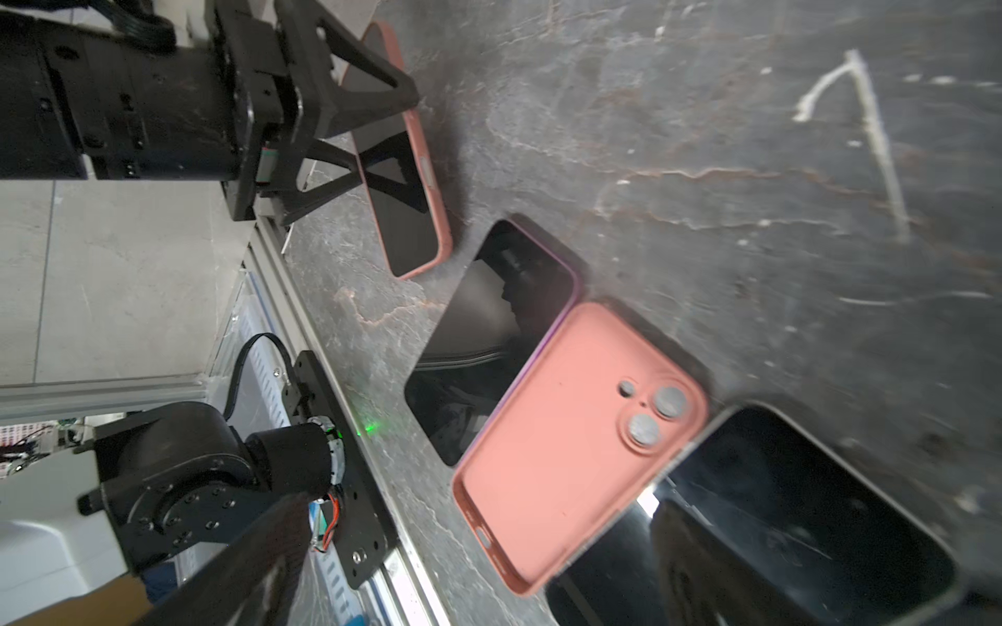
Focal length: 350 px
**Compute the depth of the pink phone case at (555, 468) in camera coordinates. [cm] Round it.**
Roughly 19 centimeters

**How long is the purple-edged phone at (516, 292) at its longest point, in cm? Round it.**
Roughly 14 centimeters

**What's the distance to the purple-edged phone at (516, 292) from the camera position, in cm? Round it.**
Roughly 21 centimeters

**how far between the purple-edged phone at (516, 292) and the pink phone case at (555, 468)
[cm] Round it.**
Roughly 9 centimeters

